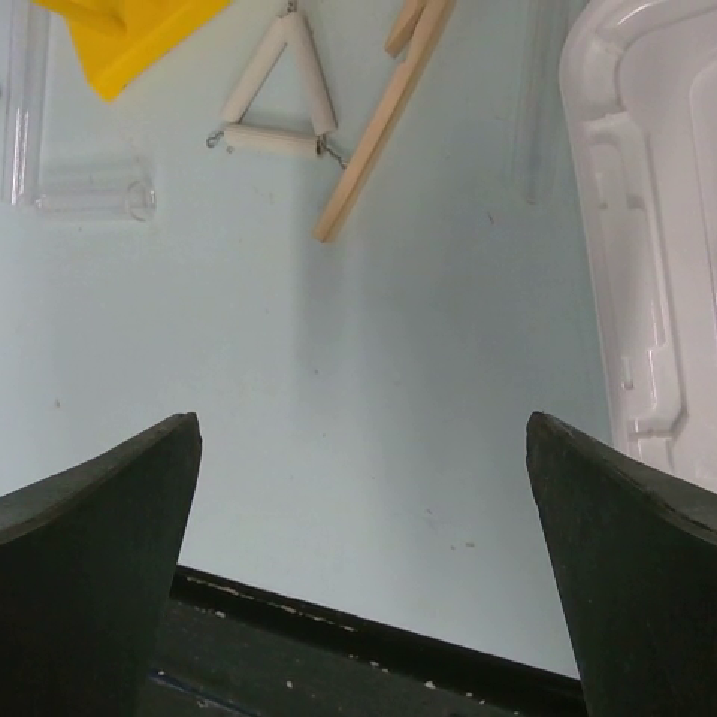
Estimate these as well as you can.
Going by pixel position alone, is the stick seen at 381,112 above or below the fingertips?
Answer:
above
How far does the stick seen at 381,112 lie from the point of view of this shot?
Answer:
25.9 cm
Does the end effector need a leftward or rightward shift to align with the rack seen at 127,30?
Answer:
left
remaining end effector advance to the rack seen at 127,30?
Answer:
25.0 cm
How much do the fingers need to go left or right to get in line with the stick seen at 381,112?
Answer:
right by 0.9 cm
